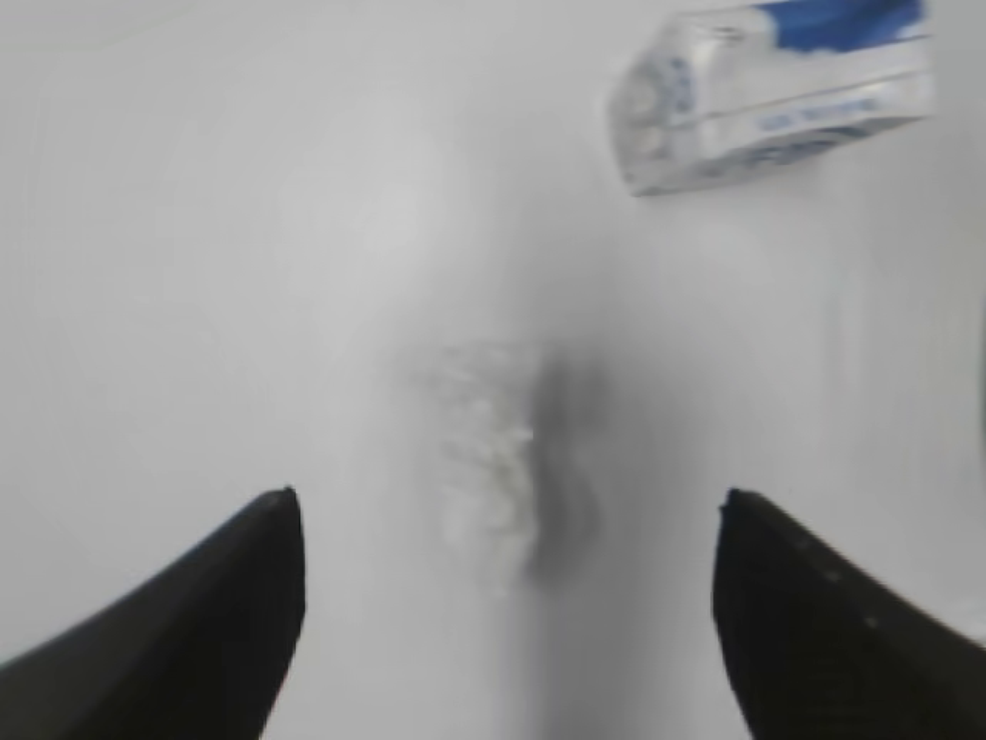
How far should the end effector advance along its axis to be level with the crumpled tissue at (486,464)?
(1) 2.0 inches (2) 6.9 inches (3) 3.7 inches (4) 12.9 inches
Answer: (2)
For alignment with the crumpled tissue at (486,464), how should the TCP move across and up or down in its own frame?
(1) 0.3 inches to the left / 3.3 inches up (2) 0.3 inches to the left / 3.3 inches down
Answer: (2)
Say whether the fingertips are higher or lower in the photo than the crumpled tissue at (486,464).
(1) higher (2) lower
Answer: (2)
